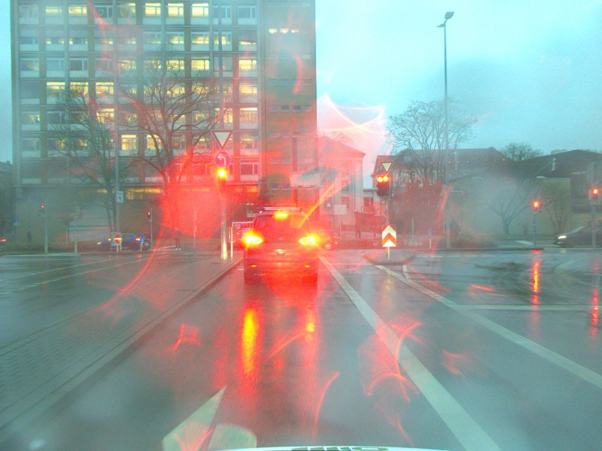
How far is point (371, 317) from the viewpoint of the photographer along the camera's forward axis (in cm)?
2201

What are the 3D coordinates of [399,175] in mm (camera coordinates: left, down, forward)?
(-3595, -1751, 22109)

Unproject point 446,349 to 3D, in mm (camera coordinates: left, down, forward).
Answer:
(-5117, 4173, 21399)

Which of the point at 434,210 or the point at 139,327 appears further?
the point at 434,210

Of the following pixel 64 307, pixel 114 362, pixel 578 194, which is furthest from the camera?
pixel 578 194

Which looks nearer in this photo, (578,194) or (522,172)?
(578,194)

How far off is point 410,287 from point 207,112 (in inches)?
374

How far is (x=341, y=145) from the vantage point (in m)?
25.3

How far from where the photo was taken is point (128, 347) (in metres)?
6.78

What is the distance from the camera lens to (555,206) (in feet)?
212

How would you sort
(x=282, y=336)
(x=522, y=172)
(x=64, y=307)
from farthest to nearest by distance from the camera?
(x=522, y=172), (x=282, y=336), (x=64, y=307)

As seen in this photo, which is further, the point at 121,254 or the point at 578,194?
the point at 121,254

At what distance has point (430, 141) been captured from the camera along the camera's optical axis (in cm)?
2182

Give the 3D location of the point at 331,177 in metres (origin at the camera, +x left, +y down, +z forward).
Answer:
(-1.13, -1.70, 22.37)

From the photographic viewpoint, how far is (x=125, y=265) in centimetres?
3821

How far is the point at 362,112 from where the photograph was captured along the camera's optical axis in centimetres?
2506

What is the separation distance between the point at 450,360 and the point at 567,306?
34.4ft

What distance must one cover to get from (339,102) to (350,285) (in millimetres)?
7534

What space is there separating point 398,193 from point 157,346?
15863mm

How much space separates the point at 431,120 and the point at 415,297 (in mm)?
6113

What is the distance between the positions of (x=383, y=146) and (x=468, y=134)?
3016mm

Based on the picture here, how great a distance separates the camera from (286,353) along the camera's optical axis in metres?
14.3

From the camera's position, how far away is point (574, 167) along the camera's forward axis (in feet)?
51.8
